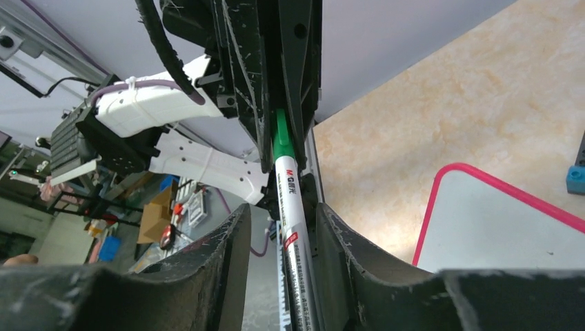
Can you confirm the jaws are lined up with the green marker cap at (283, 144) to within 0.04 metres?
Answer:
yes
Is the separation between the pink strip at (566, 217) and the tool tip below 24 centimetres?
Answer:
yes
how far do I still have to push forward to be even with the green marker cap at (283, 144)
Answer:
27 millimetres
